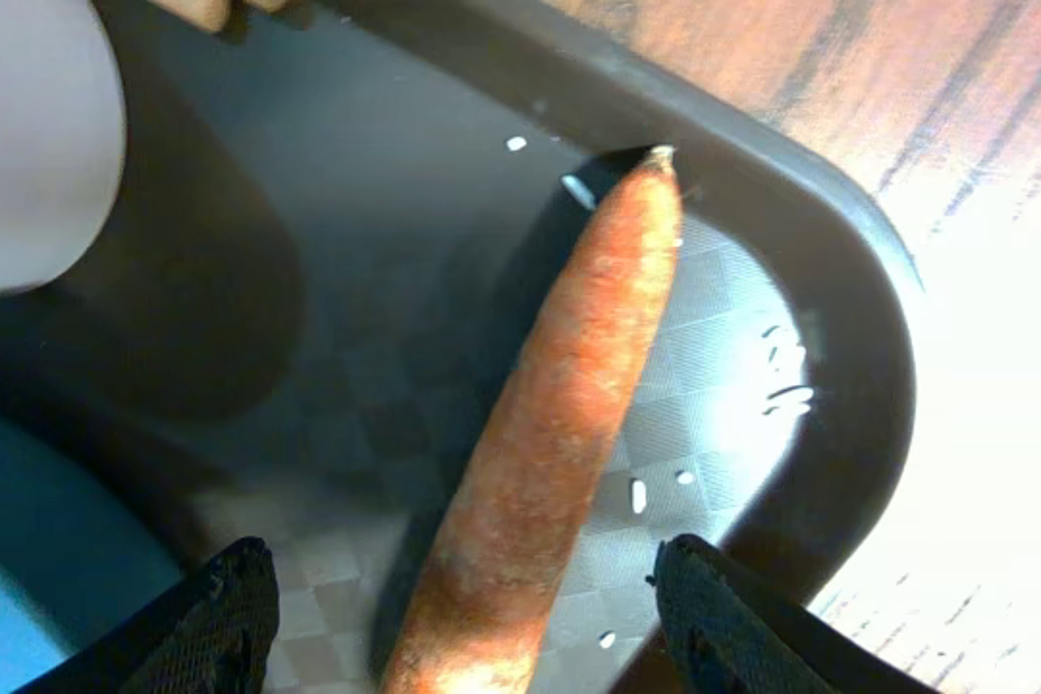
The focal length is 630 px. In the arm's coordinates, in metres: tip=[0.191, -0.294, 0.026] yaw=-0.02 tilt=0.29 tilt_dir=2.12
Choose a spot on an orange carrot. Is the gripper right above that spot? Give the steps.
Orange carrot: at (519, 509)
Where the gripper would land: (466, 533)
Offset right in the image ≈ 0.009 m
Offset up in the image ≈ 0.005 m
Image right, in the arm's axes = (cos(yaw), sin(yaw)) = (cos(-0.02), sin(-0.02)) = (1.000, -0.020)
Image up, in the arm's axes = (-sin(yaw), cos(yaw)) = (0.020, 1.000)
Move = offset right × image right + offset up × image up = 0.009 × (1.000, -0.020) + 0.005 × (0.020, 1.000) = (0.009, 0.005) m
Target = tip + move = (0.191, -0.294) + (0.009, 0.005) = (0.200, -0.289) m
Length of the move = √(0.009² + 0.005²) = 0.010 m
Lined up (within 0.02 m)? 0.010 < 0.02, so yes
